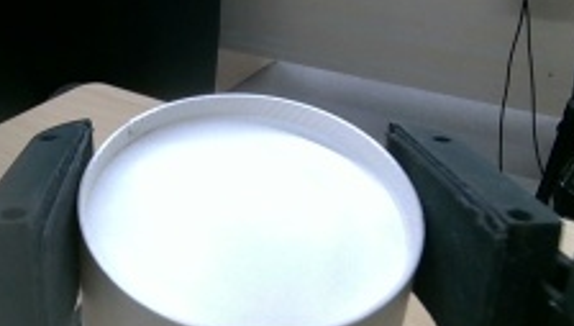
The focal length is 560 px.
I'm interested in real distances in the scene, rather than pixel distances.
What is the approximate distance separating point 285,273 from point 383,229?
0.02 m

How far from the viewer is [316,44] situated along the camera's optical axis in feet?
5.37

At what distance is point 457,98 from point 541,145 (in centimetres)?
22.5

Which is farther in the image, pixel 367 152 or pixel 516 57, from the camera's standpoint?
pixel 516 57

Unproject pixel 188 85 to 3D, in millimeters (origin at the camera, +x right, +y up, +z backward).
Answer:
(-261, 203, -1441)

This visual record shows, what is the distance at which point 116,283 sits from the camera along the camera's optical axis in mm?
71

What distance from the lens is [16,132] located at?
0.55 metres

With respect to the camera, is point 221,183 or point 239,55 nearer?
point 221,183

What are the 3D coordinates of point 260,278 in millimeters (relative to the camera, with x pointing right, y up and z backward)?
(-4, -16, -78)

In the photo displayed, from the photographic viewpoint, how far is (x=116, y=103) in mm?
613

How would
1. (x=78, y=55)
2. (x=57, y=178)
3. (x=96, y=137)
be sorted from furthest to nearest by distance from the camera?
(x=78, y=55), (x=96, y=137), (x=57, y=178)

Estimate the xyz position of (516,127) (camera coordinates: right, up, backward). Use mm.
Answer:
(565, 94, -1517)

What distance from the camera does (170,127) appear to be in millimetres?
99

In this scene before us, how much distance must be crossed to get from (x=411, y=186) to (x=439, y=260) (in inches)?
0.46

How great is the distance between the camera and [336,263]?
8.1 cm

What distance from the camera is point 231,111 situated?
10.4cm

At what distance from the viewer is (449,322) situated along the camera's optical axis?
88 millimetres

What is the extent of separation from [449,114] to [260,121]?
155.7 cm

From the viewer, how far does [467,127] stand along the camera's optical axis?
1570mm

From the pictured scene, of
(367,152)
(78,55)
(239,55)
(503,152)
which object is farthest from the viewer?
(239,55)

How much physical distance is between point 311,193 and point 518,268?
0.03 m

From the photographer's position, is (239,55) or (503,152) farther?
(239,55)

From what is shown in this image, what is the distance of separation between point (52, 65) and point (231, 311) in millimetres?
1147
